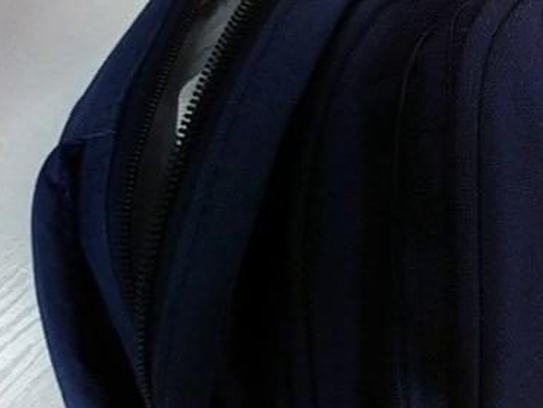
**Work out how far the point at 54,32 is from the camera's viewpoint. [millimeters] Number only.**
183

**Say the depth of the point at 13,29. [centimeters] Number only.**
17.7

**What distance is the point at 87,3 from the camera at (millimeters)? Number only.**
187

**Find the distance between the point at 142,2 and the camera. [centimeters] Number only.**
19.5

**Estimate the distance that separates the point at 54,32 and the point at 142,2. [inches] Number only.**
1.5

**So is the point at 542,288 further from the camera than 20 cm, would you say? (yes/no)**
no

